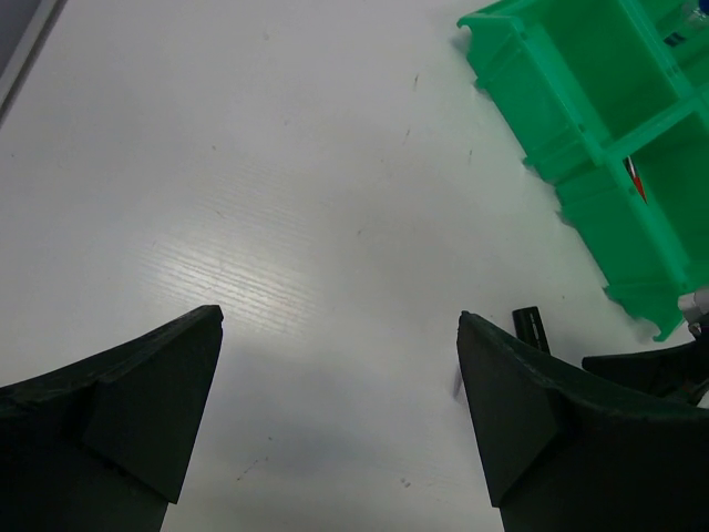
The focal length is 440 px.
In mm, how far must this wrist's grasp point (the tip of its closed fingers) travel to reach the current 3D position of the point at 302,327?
212

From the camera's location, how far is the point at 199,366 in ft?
0.42

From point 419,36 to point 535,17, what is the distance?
4.82 inches

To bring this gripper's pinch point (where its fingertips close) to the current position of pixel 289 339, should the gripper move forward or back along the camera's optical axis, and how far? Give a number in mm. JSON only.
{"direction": "forward", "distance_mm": 203}

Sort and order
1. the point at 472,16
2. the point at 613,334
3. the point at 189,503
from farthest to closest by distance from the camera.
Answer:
the point at 613,334
the point at 472,16
the point at 189,503

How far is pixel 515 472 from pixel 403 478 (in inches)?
11.50

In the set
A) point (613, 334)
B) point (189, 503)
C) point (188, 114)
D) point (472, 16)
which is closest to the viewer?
point (189, 503)

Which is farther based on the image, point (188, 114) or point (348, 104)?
point (348, 104)

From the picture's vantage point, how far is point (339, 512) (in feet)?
1.12

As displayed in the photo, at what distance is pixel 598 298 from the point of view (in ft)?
1.38

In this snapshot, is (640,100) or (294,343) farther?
(640,100)

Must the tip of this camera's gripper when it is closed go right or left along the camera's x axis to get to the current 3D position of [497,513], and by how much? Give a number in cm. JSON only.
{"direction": "right", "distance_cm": 4.1}

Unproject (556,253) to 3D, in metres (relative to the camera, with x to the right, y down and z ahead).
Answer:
(0.194, -0.016, 0.417)

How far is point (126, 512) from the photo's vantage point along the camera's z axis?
0.09m

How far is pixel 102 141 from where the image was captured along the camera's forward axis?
1.124 ft

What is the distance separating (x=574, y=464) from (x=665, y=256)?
35.0 cm

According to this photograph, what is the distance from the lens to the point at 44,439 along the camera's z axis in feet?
0.21

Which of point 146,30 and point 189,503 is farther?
point 146,30

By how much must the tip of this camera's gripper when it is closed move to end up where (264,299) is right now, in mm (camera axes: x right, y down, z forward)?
(-67, 8, 203)

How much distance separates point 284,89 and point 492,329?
0.33m

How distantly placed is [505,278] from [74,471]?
379 mm

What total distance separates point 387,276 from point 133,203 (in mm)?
214

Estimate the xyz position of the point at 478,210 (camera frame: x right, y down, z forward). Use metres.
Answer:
(0.115, -0.056, 0.405)

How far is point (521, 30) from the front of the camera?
1.142 ft

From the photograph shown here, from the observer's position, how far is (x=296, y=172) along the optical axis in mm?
373

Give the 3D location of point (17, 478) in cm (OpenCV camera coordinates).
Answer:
(-4.9, 3.0, 6.2)

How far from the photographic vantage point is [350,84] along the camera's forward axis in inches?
15.54
